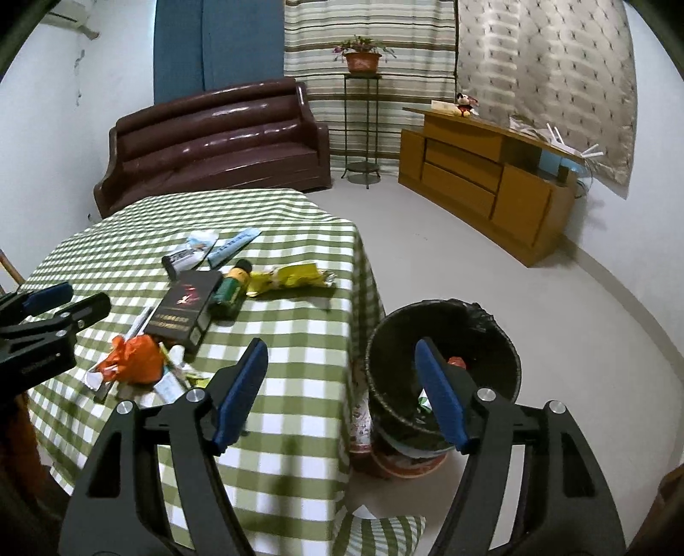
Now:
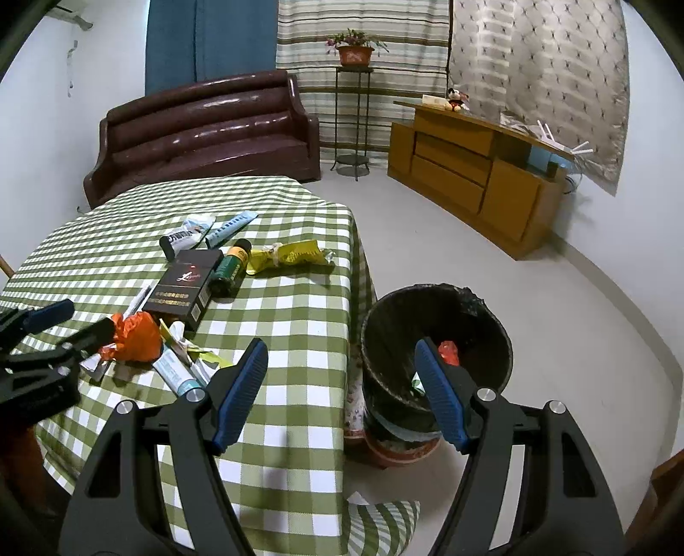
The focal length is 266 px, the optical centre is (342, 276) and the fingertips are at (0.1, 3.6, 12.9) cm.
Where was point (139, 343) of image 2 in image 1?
[139, 367]
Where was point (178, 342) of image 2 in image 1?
[178, 367]
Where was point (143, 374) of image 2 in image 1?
[145, 394]
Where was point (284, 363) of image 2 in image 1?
[280, 391]
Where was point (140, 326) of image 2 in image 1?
[140, 350]
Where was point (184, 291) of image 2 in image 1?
[184, 314]
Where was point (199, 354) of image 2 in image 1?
[197, 381]
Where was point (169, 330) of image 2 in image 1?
[168, 355]
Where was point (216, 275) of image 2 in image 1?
[215, 298]
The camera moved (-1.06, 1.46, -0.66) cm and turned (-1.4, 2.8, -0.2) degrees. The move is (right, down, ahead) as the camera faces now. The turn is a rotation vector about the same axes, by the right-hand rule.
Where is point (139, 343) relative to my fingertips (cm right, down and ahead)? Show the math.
In image 1: (139, 367)
Lens distortion: too large to triangulate
Depth by eye ≈ 15.0 cm
Right of the camera ≈ -15.2 cm
Down from the camera ≈ 5.0 cm
From the fingertips = (right, down, depth) − fingertips = (-15.2, 5.0, 15.0) − (0.1, 3.6, 12.9) = (-15.3, 1.4, 2.1) cm
Between the fingers? no
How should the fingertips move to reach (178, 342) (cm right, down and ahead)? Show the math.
In image 1: (178, 367)
Lens distortion: too large to triangulate
Depth by eye ≈ 16.1 cm
Right of the camera ≈ -11.8 cm
Down from the camera ≈ 4.8 cm
From the fingertips = (right, down, depth) − fingertips = (-11.8, 4.8, 16.1) − (0.1, 3.6, 12.9) = (-11.9, 1.2, 3.2) cm
Between the fingers? no
